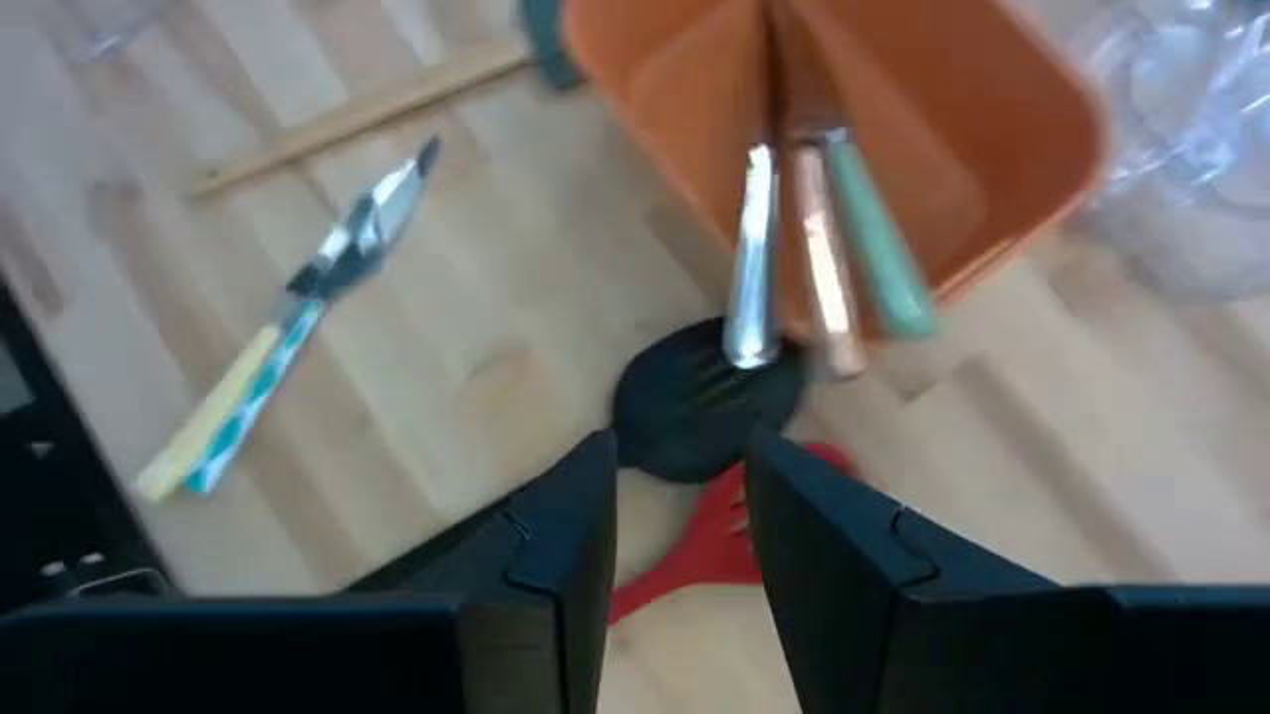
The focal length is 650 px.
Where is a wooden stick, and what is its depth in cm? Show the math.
Position in the image: (483, 62)
Edges: (193, 182), (527, 44)
Apparent span = √((527 - 193)² + (182 - 44)²) = 361 px
Real span ≈ 21.0 cm
Depth = focal length · real span / apparent span = 650 · 21.0 / 361 = 37.8 cm
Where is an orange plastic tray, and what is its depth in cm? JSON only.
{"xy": [963, 102], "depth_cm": 29.4}
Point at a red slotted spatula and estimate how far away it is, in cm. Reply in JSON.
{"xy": [707, 558], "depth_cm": 29.8}
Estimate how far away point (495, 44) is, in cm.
36.0
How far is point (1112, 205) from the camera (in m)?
0.311
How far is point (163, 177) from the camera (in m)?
0.375
